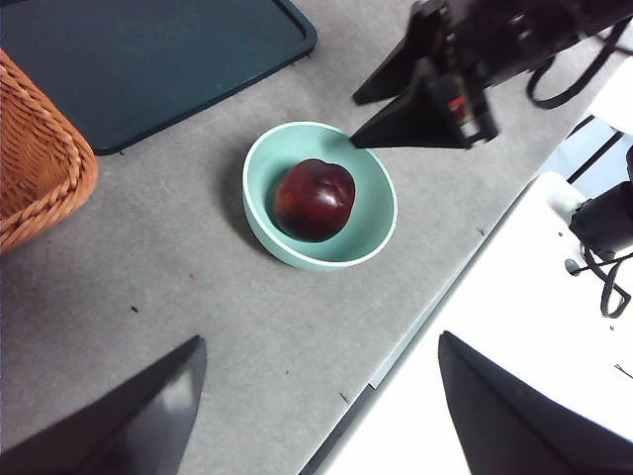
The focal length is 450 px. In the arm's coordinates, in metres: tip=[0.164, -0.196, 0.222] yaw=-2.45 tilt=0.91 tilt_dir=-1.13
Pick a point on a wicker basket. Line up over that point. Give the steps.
Wicker basket: pixel (49, 170)
Where the gripper would land: (228, 431)
Error right in the picture ~ -0.130 m
Error up in the picture ~ 0.138 m
Picture right, in the arm's axes = (cos(yaw), sin(yaw)) = (cos(-2.45), sin(-2.45)) = (-0.770, -0.638)
Picture up, in the arm's axes = (-sin(yaw), cos(yaw)) = (0.638, -0.770)
Move = error right * picture right + error up * picture up = -0.130 * (-0.770, -0.638) + 0.138 * (0.638, -0.770) = (0.188, -0.023) m
Target = tip + move = (0.164, -0.196) + (0.188, -0.023) = (0.352, -0.219) m
Length of the move = sqrt(0.188**2 + (-0.023)**2) = 0.189 m
Lined up already (within 0.02 m)? 0.189 >= 0.02, so no
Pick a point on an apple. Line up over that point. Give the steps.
Apple: pixel (315, 193)
Where the gripper would land: (228, 431)
Error right in the picture ~ 0.039 m
Error up in the picture ~ 0.156 m
Picture right, in the arm's axes = (cos(yaw), sin(yaw)) = (cos(-2.45), sin(-2.45)) = (-0.770, -0.638)
Picture up, in the arm's axes = (-sin(yaw), cos(yaw)) = (0.638, -0.770)
Move = error right * picture right + error up * picture up = 0.039 * (-0.770, -0.638) + 0.156 * (0.638, -0.770) = (0.069, -0.145) m
Target = tip + move = (0.164, -0.196) + (0.069, -0.145) = (0.233, -0.341) m
Length of the move = sqrt(0.069**2 + (-0.145)**2) = 0.161 m
Lined up already (within 0.02 m)? 0.161 >= 0.02, so no
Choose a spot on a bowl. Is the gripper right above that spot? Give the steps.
Bowl: pixel (293, 142)
Where the gripper would land: (228, 431)
Error right in the picture ~ 0.024 m
Error up in the picture ~ 0.210 m
Picture right, in the arm's axes = (cos(yaw), sin(yaw)) = (cos(-2.45), sin(-2.45)) = (-0.770, -0.638)
Picture up, in the arm's axes = (-sin(yaw), cos(yaw)) = (0.638, -0.770)
Move = error right * picture right + error up * picture up = 0.024 * (-0.770, -0.638) + 0.210 * (0.638, -0.770) = (0.115, -0.177) m
Target = tip + move = (0.164, -0.196) + (0.115, -0.177) = (0.279, -0.373) m
Length of the move = sqrt(0.115**2 + (-0.177)**2) = 0.211 m
Lined up (within 0.02 m)? 0.211 >= 0.02, so no
